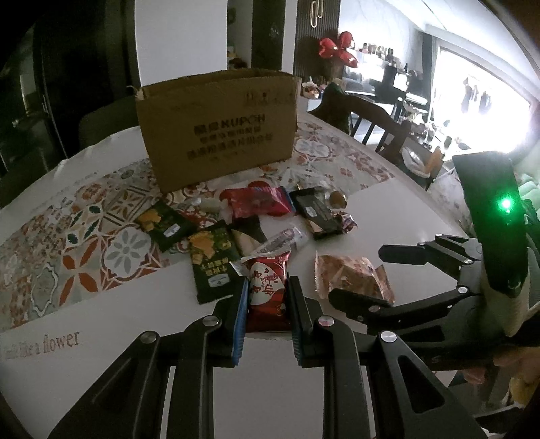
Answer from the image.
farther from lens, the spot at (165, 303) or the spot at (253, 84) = spot at (253, 84)
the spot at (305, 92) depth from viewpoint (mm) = 1979
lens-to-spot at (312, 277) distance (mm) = 210
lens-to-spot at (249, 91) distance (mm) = 228
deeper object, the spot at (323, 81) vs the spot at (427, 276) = spot at (323, 81)
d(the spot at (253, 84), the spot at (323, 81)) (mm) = 2675
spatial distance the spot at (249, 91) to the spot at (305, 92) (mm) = 2283
